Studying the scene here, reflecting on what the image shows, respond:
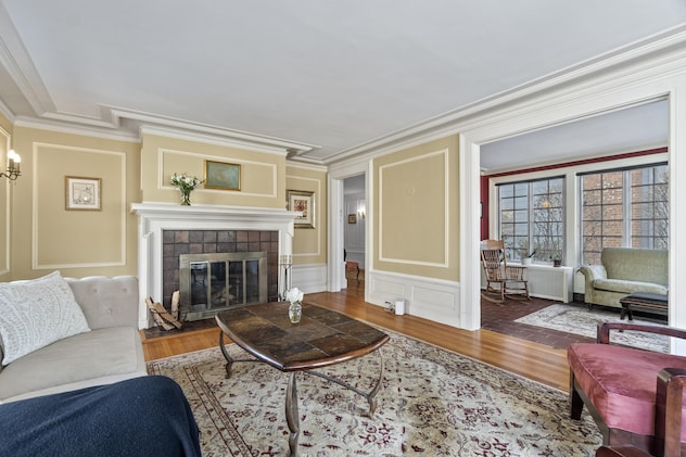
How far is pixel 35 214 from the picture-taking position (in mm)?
3906

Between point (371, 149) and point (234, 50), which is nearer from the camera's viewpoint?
point (234, 50)

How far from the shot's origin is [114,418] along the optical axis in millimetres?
1122

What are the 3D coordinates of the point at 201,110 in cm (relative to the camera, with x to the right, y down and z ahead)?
(-163, -136, 368)

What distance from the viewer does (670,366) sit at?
5.34ft

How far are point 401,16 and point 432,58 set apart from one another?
24.0 inches

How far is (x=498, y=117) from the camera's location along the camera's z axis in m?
3.59

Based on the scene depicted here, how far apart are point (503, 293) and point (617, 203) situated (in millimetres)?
2403

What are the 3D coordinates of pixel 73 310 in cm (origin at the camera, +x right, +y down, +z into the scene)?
(-183, 56, 216)

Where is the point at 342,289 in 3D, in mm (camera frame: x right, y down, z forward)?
(-12, 1250, 6531)

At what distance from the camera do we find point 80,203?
13.7ft

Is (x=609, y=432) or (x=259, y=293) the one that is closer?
(x=609, y=432)

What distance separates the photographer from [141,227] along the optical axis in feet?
12.8

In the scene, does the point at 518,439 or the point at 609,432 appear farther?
the point at 518,439

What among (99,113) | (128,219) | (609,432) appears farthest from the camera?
(128,219)

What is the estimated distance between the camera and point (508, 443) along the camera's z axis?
1770mm

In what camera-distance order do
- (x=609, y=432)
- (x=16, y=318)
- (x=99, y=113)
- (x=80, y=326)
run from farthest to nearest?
(x=99, y=113) → (x=80, y=326) → (x=16, y=318) → (x=609, y=432)

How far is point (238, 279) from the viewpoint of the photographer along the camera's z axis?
4643mm

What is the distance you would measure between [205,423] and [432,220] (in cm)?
344

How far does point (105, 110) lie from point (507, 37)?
4.12 meters

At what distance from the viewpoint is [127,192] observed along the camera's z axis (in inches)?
175

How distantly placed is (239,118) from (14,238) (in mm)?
3011

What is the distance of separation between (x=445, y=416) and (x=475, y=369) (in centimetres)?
85
